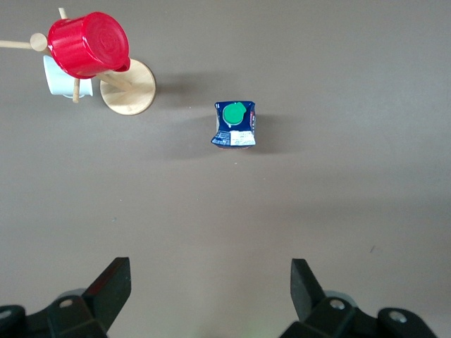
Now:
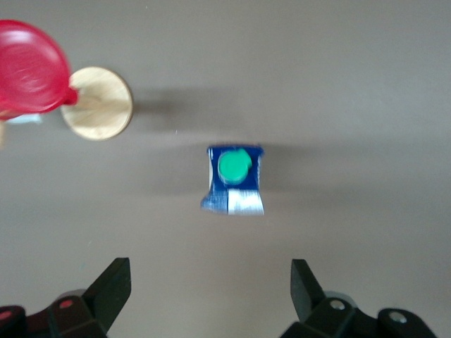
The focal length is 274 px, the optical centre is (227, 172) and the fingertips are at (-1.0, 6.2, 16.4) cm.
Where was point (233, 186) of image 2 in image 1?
[234, 128]
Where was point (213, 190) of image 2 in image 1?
[220, 131]
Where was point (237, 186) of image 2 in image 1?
[236, 127]
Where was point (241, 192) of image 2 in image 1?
[239, 132]
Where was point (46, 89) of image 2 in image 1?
[116, 55]
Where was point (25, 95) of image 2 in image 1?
[103, 56]
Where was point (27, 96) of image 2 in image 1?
[104, 57]
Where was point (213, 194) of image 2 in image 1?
[220, 134]
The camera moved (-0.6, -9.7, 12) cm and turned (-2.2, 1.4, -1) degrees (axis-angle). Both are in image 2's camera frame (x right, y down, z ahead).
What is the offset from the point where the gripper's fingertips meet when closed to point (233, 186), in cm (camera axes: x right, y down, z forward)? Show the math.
Match in image 1: (234, 128)
Lens distortion: small
With the camera's turn undone = (234, 128) rotated by (2.2, -1.4, 1) degrees = (228, 117)
Shift in y = 117 - 186 = -69 px
Pixels from centre = 117 - 172 = -55 px
Depth = (focal length * move down - pixels from centre * move ahead) / shift = (274 * (-9.7) - (-55) * 12) / (-69) = (-2657.8 - (-660)) / (-69) = -1997.8 / (-69) = 29.0 cm
Right of the camera = (x - centre x) * depth / focal length = (233 - 227) * 29.0 / 274 = 0.6 cm
Down from the camera = (y - centre y) * depth / focal length = (186 - 172) * 29.0 / 274 = 1.5 cm
Offset = (right, down, depth) - fingertips = (0.6, 1.5, 29.0) - (-1.0, 6.2, 16.4) = (1.6, -4.7, 12.6) cm
If I closed now, would that point be between the fingertips? no
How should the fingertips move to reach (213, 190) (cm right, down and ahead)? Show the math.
Match in image 1: (220, 131)
Lens distortion: small
With the camera's turn undone = (220, 131) rotated by (2.2, -1.4, 1) degrees = (214, 120)
Shift in y = 120 - 190 = -70 px
Pixels from centre = 120 - 172 = -52 px
Depth = (focal length * move down - pixels from centre * move ahead) / shift = (274 * (-9.7) - (-52) * 12) / (-70) = (-2657.8 - (-624)) / (-70) = -2033.8 / (-70) = 29.1 cm
Right of the camera = (x - centre x) * depth / focal length = (213 - 227) * 29.1 / 274 = -1.5 cm
Down from the camera = (y - centre y) * depth / focal length = (190 - 172) * 29.1 / 274 = 1.9 cm
Offset = (right, down, depth) - fingertips = (-1.5, 1.9, 29.1) - (-1.0, 6.2, 16.4) = (-0.5, -4.3, 12.7) cm
If I closed now, would that point be between the fingertips? no
